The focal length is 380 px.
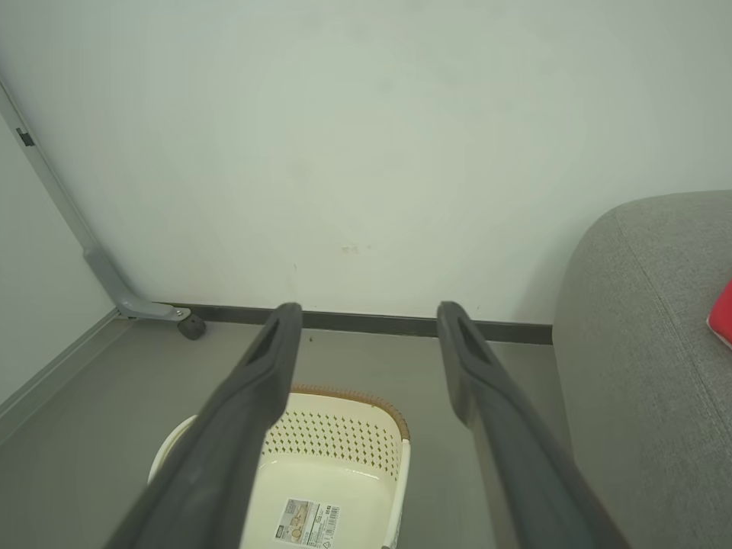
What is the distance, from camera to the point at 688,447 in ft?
0.71

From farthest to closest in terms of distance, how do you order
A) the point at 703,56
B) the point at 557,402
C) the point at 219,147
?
the point at 219,147, the point at 557,402, the point at 703,56

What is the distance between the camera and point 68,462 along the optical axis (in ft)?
2.17

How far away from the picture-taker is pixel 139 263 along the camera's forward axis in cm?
91.2

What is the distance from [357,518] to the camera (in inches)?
19.34

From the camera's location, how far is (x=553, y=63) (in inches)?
18.05

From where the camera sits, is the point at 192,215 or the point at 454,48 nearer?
the point at 454,48

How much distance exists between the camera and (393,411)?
0.46m

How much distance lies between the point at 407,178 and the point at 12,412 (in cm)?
89.6

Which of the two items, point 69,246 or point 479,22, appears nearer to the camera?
point 479,22

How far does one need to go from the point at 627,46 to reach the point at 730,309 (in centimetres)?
34.3

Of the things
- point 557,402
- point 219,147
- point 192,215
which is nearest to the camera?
point 557,402

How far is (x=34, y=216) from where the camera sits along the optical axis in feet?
2.57

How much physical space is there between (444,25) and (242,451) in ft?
1.78

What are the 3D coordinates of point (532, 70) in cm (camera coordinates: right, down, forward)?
(20.9, -25.5, 47.0)

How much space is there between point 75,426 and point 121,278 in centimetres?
36.9

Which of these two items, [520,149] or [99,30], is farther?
[99,30]

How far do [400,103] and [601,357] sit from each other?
1.372 ft

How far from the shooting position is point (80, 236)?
868 mm

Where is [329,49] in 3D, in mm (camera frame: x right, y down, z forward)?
(-48, -306, 532)

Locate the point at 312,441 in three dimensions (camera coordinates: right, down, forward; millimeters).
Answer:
(-83, 259, 562)

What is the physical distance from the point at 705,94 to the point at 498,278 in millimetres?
361

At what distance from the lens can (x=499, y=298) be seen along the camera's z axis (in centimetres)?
67.2
